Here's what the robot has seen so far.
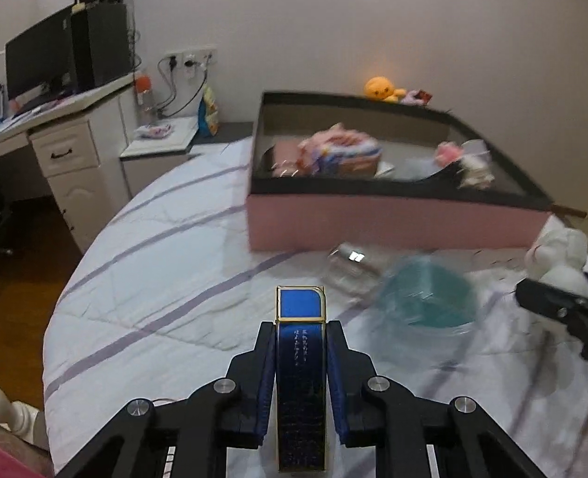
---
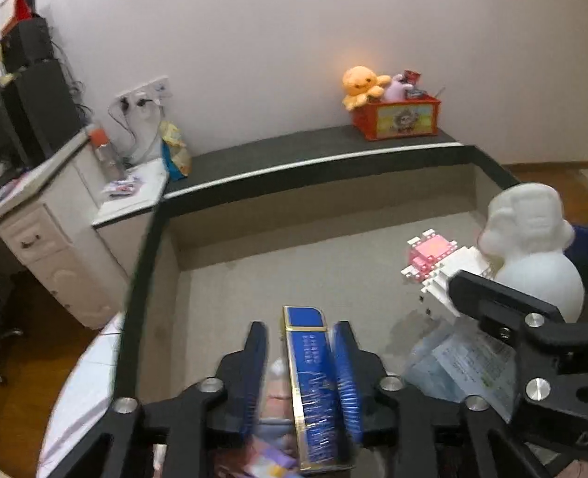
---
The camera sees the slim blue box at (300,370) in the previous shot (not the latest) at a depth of 0.098 m.
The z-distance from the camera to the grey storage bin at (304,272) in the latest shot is 0.198 m.
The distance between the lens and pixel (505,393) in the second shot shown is 0.087 m.
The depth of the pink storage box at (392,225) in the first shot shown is 0.188 m.
